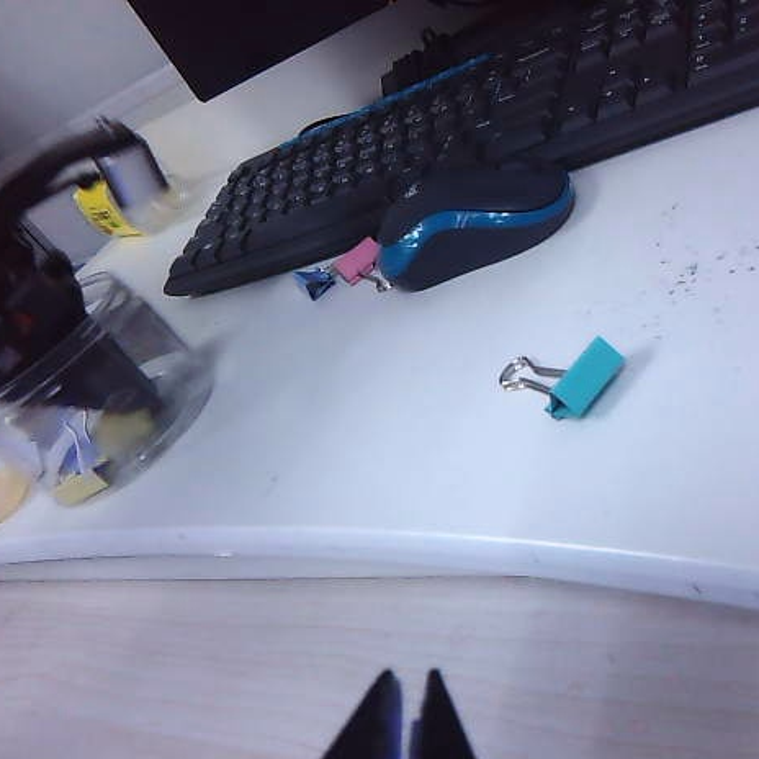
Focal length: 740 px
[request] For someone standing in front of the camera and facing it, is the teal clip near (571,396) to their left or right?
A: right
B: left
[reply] B
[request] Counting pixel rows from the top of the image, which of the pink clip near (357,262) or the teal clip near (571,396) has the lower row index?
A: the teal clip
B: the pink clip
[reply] B
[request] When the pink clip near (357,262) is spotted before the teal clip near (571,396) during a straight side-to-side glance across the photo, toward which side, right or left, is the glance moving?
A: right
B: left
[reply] A
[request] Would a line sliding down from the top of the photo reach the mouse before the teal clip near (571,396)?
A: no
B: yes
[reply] B
